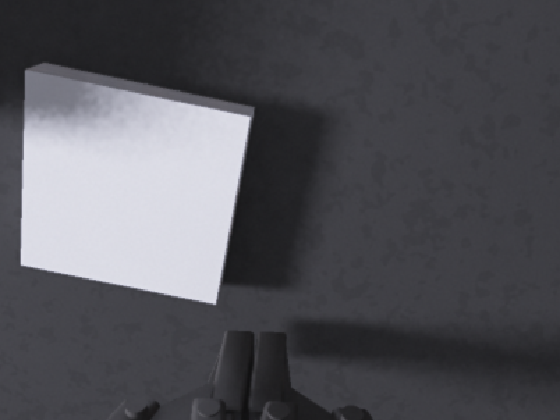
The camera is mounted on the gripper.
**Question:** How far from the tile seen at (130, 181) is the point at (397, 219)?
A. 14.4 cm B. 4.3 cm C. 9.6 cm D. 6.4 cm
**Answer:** D

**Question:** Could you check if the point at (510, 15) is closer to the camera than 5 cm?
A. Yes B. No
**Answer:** B

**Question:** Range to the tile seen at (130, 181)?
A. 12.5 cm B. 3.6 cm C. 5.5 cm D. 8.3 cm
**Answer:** A

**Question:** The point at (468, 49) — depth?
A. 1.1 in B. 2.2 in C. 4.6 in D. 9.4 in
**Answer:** C

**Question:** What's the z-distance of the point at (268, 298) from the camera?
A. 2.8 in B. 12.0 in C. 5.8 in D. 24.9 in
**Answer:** C

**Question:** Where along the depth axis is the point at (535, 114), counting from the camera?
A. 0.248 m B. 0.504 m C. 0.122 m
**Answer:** C

